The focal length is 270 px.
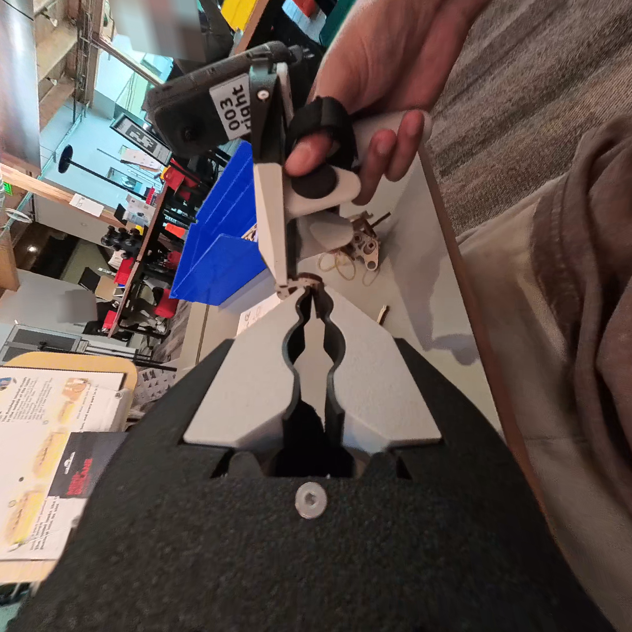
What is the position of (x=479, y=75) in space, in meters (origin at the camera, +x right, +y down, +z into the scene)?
(0.646, -0.948, 1.046)

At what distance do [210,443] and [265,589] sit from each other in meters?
0.031

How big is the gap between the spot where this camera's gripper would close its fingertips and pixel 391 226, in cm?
15.8

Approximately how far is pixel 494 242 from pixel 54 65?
7.278 m

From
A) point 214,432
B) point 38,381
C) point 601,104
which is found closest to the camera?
point 214,432

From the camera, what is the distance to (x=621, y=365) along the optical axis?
120mm

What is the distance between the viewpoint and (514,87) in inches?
36.02

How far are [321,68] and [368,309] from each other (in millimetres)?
179

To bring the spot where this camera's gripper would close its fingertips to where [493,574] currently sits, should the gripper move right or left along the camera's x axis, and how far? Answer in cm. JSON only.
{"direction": "right", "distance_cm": 2.8}

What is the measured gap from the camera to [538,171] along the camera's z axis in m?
0.780

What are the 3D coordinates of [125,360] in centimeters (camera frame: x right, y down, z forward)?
(-38.7, 9.2, 54.0)

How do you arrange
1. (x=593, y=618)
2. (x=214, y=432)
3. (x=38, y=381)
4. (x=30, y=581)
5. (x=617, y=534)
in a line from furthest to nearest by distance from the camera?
(x=38, y=381) > (x=30, y=581) > (x=617, y=534) > (x=214, y=432) > (x=593, y=618)

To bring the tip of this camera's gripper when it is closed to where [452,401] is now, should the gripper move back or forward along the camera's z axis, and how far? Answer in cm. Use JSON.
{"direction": "back", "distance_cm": 7.9}

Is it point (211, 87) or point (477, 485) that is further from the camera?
point (211, 87)

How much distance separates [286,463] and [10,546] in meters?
0.540

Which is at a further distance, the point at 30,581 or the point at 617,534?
the point at 30,581

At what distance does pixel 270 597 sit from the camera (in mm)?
39

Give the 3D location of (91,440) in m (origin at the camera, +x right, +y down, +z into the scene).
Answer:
(-0.370, 0.206, 0.437)

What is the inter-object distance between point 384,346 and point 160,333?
5127 mm

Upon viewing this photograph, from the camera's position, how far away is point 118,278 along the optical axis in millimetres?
2715

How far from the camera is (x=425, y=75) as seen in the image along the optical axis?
0.538 ft

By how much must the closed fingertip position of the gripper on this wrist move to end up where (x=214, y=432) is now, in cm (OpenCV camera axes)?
(-2.5, 4.3, -8.7)

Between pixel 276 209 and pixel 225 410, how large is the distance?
106mm

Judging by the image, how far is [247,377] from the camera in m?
0.081

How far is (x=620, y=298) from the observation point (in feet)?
0.428

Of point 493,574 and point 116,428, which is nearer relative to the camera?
point 493,574

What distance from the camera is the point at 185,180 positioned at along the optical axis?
263.6 centimetres
